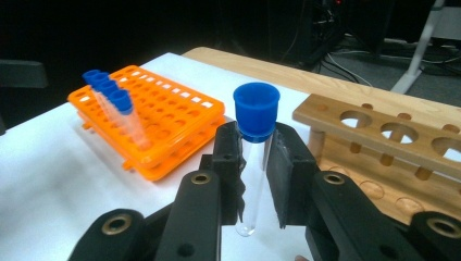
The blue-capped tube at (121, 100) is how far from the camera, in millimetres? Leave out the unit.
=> 200
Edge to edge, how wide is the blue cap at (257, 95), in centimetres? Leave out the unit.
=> 1.2
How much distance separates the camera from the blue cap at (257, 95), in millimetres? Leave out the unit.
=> 73
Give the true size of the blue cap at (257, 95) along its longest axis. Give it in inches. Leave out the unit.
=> 0.7
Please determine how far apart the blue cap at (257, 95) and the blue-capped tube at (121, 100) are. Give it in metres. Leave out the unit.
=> 0.162
